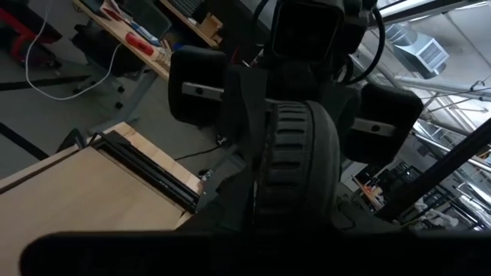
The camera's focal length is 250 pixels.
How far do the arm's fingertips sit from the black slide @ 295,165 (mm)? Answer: Distance is 41 millimetres.
